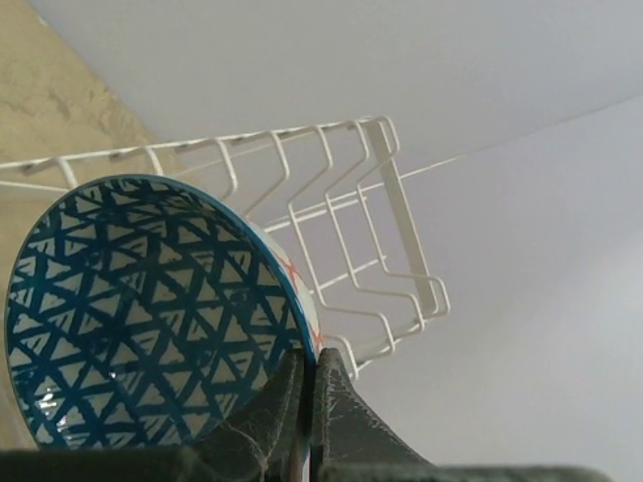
relative depth point (x=269, y=277) wrt point (x=326, y=445) ... 9.1 cm.
point (x=308, y=156) camera distance ... 66.9 cm.
farther of point (x=207, y=362) and point (x=511, y=246) ... Point (x=511, y=246).
distance between point (x=269, y=277) and point (x=511, y=246) ... 62.9 cm.
